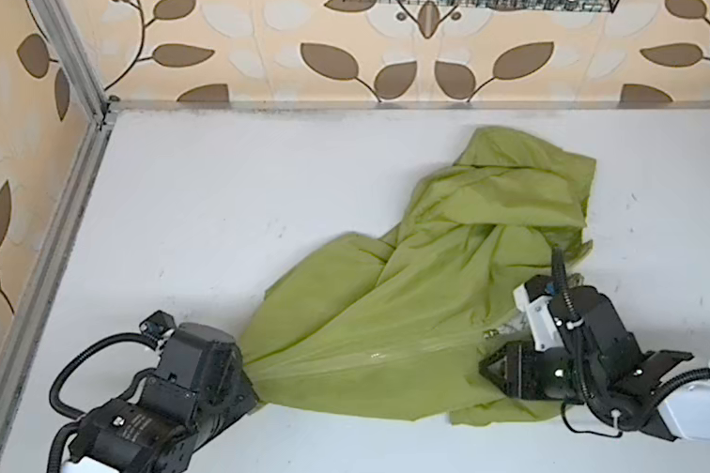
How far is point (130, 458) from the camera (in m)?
0.550
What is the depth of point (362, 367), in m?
0.878
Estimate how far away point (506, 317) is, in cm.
93.5
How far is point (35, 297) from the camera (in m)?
1.049
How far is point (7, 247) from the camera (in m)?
0.997
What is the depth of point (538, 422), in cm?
85.1
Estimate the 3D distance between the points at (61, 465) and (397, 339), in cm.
44.6
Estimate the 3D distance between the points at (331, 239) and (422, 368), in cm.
25.3
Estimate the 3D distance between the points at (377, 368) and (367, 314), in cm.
7.0
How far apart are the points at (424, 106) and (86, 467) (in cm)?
86.6
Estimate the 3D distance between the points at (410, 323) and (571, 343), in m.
0.229
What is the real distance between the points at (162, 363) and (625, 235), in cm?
72.7
